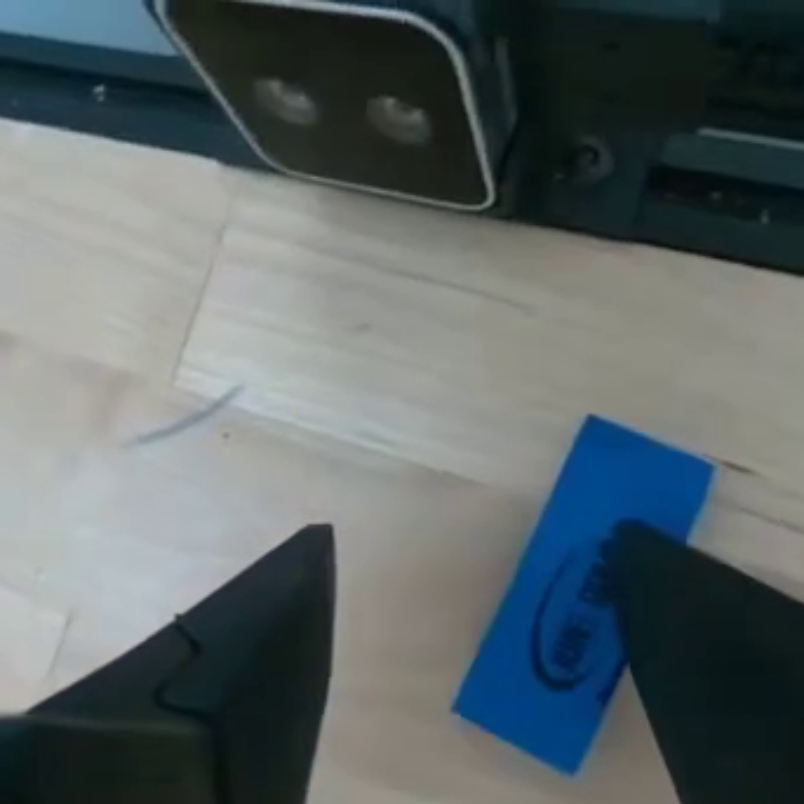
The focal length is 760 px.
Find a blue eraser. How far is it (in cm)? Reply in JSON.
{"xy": [586, 595], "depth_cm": 11.5}
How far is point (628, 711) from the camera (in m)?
0.112
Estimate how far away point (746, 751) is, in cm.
7.3
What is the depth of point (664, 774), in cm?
10.9
